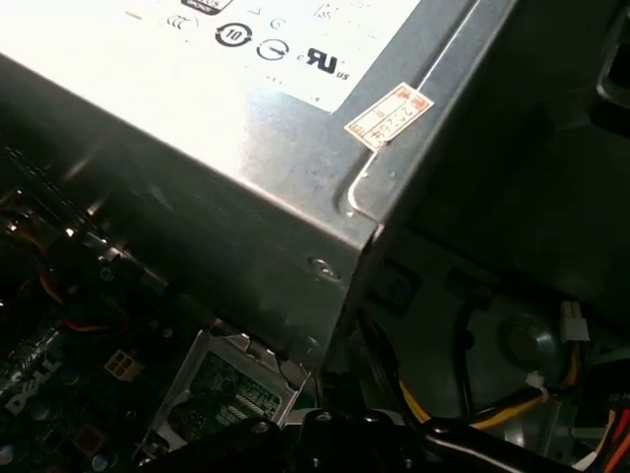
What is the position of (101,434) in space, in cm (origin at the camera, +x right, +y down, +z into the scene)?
(-8.9, 8.0, 16.1)

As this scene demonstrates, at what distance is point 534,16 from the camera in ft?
0.340

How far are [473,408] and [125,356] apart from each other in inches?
6.42

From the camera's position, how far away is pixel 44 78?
67 mm

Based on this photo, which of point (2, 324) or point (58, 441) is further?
point (2, 324)

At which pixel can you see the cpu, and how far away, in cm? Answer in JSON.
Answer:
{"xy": [223, 394], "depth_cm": 17.6}

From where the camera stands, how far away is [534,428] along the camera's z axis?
0.603ft

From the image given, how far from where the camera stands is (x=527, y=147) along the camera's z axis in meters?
0.141

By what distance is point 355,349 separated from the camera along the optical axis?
196 millimetres

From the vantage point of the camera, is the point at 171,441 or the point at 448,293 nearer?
the point at 171,441

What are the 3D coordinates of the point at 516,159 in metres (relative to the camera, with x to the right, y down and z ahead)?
(0.077, -0.032, 0.148)

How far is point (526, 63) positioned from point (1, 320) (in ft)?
0.799

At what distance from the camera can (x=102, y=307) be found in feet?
0.624

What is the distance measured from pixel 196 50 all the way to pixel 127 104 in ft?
0.052

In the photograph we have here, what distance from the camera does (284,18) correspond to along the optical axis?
0.073 meters

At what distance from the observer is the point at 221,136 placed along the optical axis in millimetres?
61

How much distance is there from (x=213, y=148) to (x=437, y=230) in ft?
0.578
